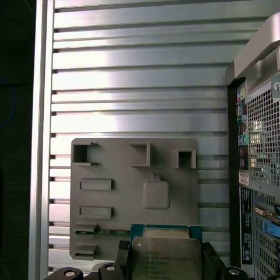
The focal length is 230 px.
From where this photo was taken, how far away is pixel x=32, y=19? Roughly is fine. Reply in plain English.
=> 129 centimeters, roughly.
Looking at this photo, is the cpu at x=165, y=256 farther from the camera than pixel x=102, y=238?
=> no
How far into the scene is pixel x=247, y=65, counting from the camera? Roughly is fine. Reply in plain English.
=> 30 centimeters or so.
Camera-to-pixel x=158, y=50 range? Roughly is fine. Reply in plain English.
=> It's roughly 41 centimeters from the lens.
